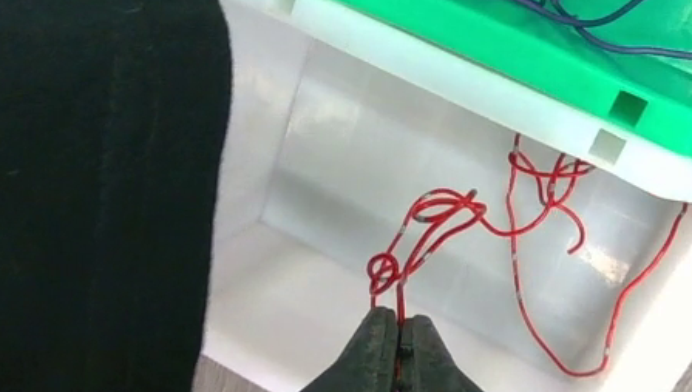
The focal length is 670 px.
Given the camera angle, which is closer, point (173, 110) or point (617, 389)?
point (173, 110)

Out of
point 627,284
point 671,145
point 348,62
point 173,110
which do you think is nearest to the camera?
point 173,110

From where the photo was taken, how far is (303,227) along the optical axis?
0.928 feet

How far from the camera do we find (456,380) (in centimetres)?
9.9

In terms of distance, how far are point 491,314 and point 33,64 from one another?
19.6 cm

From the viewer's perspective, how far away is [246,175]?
26.8 cm

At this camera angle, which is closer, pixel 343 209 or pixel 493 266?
pixel 493 266

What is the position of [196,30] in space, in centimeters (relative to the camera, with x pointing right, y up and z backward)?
(-2.5, 2.8, -11.9)

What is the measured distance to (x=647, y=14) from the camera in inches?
8.08

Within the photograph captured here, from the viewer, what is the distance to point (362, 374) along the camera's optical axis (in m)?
0.102

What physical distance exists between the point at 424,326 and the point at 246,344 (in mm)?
101

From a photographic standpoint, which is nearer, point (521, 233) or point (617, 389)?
point (617, 389)

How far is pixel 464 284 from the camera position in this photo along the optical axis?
0.259 m

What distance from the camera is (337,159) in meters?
0.268

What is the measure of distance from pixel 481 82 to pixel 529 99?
0.040ft

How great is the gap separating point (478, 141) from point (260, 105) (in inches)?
3.37

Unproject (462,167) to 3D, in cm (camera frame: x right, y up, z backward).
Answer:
(4.4, 1.0, -24.8)

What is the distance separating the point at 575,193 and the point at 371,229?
0.082 metres

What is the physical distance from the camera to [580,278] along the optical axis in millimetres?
239

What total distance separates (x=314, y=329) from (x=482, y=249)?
7.1cm

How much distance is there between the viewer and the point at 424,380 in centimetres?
9.9

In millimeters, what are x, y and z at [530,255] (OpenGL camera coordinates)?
(70, -22, -245)

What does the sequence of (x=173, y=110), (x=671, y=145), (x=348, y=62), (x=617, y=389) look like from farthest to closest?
(x=348, y=62) → (x=617, y=389) → (x=671, y=145) → (x=173, y=110)
